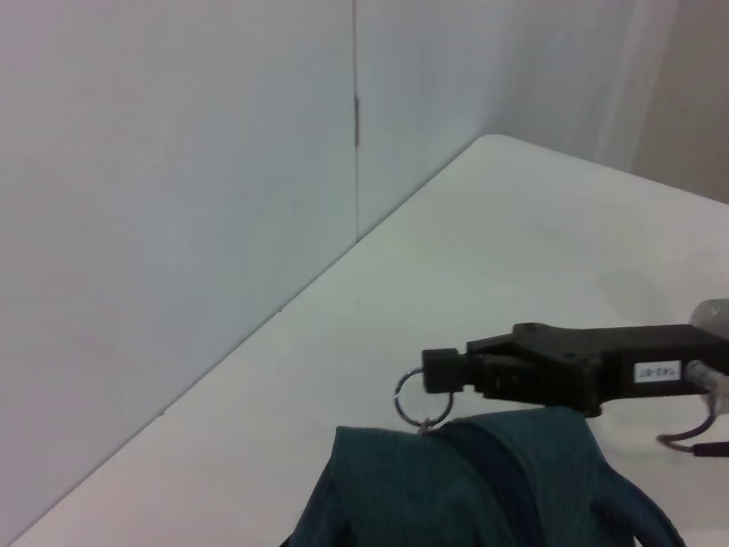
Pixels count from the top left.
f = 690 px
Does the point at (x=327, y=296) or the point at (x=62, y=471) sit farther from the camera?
The point at (x=327, y=296) is the more distant one.

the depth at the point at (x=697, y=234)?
The depth is 65.2 centimetres.

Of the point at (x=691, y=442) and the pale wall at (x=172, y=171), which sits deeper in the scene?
the point at (x=691, y=442)

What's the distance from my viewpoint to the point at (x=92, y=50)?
33.1 centimetres from the camera.

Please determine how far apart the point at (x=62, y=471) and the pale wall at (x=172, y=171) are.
roughly 19.9 centimetres

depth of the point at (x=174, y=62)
Looks like 37.5 centimetres.

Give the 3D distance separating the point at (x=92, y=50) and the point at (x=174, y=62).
Looks like 5.2 centimetres.

